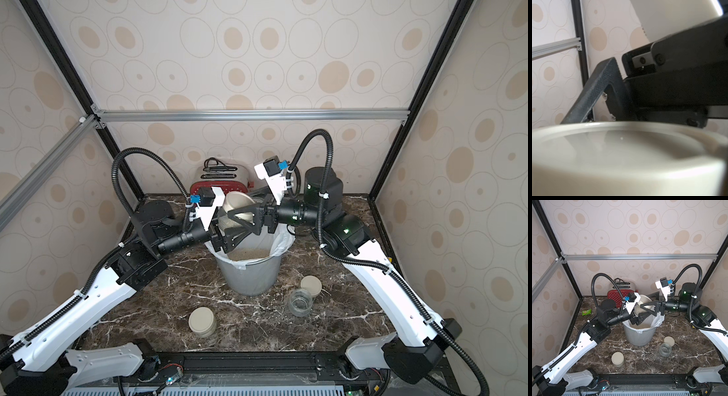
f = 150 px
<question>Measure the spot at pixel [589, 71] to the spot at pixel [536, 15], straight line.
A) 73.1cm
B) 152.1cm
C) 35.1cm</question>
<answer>C</answer>
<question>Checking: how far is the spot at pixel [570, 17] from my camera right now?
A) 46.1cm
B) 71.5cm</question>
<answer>B</answer>
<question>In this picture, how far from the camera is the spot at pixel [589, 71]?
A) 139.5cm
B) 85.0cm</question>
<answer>B</answer>
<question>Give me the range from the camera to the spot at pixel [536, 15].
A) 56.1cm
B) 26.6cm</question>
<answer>A</answer>
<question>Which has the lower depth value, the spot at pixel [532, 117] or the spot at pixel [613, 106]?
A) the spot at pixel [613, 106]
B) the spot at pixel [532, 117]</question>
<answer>A</answer>
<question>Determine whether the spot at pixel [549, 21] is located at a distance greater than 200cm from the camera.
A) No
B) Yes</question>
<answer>A</answer>
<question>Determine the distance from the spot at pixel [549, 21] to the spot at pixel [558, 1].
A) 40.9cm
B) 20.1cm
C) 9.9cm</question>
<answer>C</answer>
